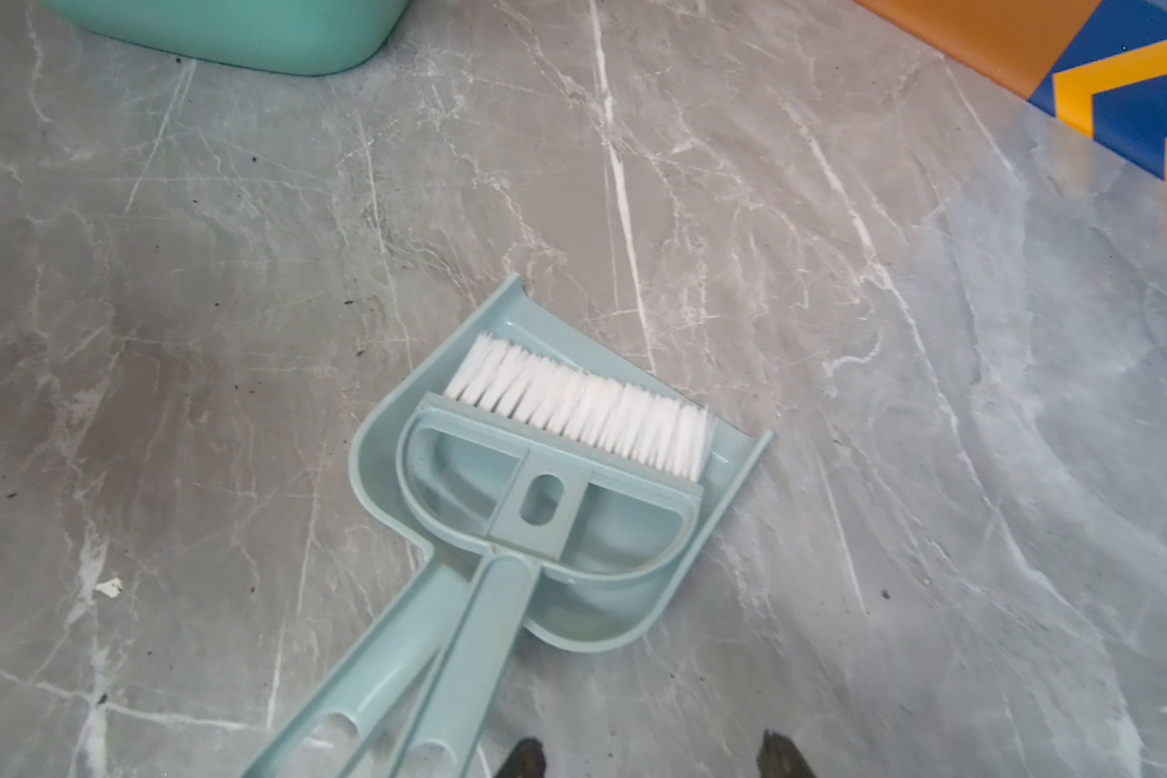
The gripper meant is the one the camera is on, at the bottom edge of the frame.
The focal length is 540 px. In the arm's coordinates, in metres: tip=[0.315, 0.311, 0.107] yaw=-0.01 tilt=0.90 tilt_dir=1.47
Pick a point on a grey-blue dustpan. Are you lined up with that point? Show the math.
Grey-blue dustpan: at (608, 608)
Spot straight below the gripper: (613, 742)
Gap right in the picture ~ -0.003 m
Gap up in the picture ~ 0.039 m
Picture right, in the arm's axes = (cos(yaw), sin(yaw)) = (cos(-0.01), sin(-0.01)) = (1.000, -0.010)
Picture up, in the arm's axes = (-sin(yaw), cos(yaw)) = (0.010, 1.000)
Move = gap right * picture right + gap up * picture up = -0.003 * (1.000, -0.010) + 0.039 * (0.010, 1.000) = (-0.003, 0.039) m
Goal = tip + move = (0.315, 0.311) + (-0.003, 0.039) = (0.312, 0.350) m
Distance to move = sqrt((-0.003)**2 + 0.039**2) = 0.039 m
Lined up (within 0.02 m)? 0.039 >= 0.02, so no
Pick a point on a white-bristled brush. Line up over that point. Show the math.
White-bristled brush: at (569, 429)
Spot straight below the gripper: (613, 742)
Gap right in the picture ~ -0.021 m
Gap up in the picture ~ 0.106 m
Picture right, in the arm's axes = (cos(yaw), sin(yaw)) = (cos(-0.01), sin(-0.01)) = (1.000, -0.010)
Picture up, in the arm's axes = (-sin(yaw), cos(yaw)) = (0.010, 1.000)
Move = gap right * picture right + gap up * picture up = -0.021 * (1.000, -0.010) + 0.106 * (0.010, 1.000) = (-0.020, 0.106) m
Goal = tip + move = (0.315, 0.311) + (-0.020, 0.106) = (0.295, 0.417) m
Distance to move = sqrt((-0.020)**2 + 0.106**2) = 0.108 m
Lined up before moving (within 0.02 m)? 0.108 >= 0.02, so no
